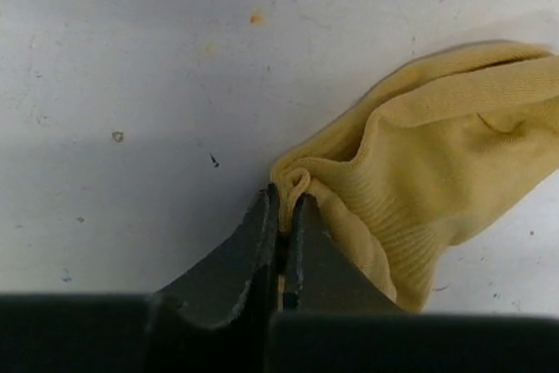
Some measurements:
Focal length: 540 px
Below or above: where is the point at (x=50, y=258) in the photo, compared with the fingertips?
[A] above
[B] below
[B] below

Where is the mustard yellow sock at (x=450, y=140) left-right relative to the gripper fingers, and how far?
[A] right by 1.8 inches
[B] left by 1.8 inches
[A] right by 1.8 inches

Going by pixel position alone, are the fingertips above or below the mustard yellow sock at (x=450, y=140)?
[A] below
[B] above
[A] below

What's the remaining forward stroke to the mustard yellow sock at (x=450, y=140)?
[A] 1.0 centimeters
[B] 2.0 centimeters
[B] 2.0 centimeters

